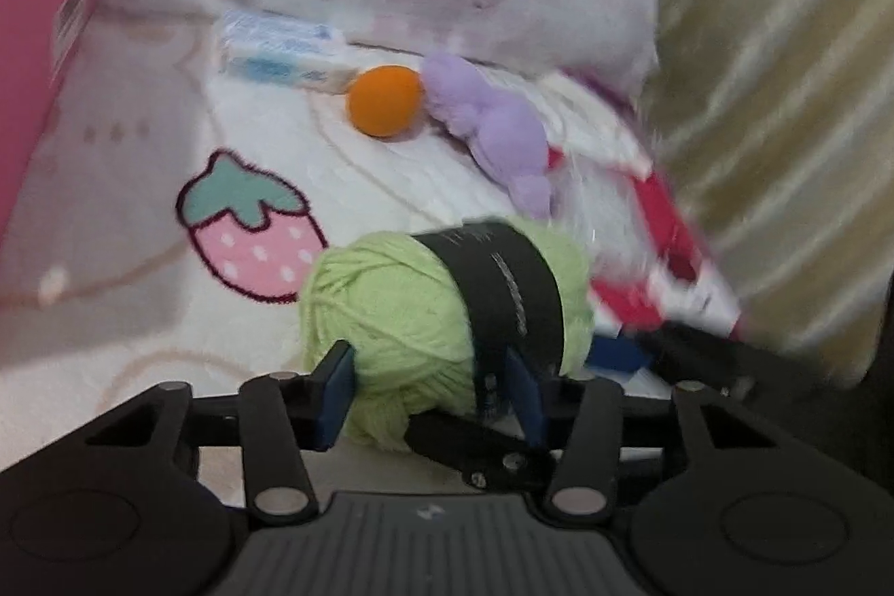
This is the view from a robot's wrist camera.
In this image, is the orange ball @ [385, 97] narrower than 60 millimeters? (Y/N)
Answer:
Y.
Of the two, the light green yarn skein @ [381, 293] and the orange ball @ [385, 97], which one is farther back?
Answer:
orange ball
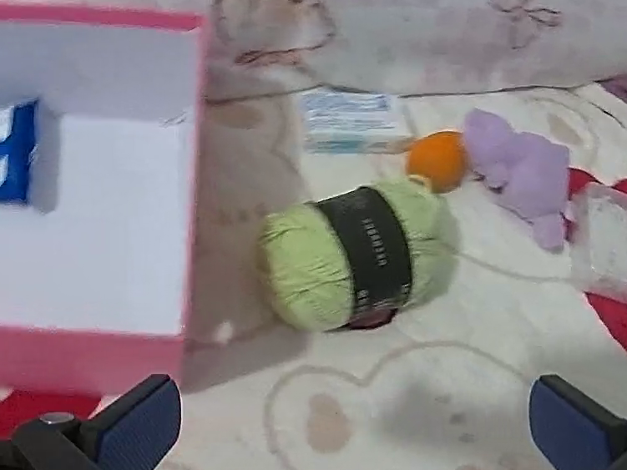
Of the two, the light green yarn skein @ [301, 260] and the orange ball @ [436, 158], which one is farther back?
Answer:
orange ball
